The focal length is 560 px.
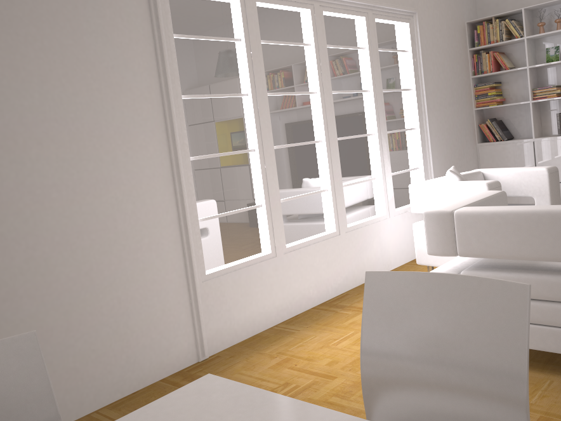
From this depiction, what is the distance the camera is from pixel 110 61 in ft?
10.5

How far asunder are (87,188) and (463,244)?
81.8 inches

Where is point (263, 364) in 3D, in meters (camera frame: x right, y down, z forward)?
(-0.10, 0.94, 3.48)

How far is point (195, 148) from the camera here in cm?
371

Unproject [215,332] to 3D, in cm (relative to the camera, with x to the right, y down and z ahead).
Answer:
(-43, 81, 377)

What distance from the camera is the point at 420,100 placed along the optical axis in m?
5.83

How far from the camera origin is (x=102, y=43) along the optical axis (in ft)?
10.4

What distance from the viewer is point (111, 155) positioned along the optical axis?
10.5 feet

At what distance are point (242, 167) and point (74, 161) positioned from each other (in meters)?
1.29

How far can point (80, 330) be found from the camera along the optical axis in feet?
10.1

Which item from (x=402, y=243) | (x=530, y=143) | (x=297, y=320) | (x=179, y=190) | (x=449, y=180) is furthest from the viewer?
(x=530, y=143)

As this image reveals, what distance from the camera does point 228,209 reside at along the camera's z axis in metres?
3.92

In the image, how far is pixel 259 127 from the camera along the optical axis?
409 centimetres

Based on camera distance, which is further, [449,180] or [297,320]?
[449,180]

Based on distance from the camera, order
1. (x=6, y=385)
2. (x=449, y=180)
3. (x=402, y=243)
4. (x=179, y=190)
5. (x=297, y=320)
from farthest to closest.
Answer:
(x=402, y=243)
(x=449, y=180)
(x=297, y=320)
(x=179, y=190)
(x=6, y=385)

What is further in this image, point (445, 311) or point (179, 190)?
point (179, 190)

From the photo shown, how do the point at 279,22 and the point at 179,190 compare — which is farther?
the point at 279,22

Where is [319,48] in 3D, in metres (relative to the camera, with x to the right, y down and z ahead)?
(0.32, -1.34, 4.60)

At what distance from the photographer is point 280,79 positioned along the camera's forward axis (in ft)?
14.2

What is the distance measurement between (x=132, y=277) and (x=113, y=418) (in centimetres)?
76

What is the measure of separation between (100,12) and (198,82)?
0.79m

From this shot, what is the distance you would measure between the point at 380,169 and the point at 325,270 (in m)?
1.23

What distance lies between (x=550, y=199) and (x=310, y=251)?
2.15 meters
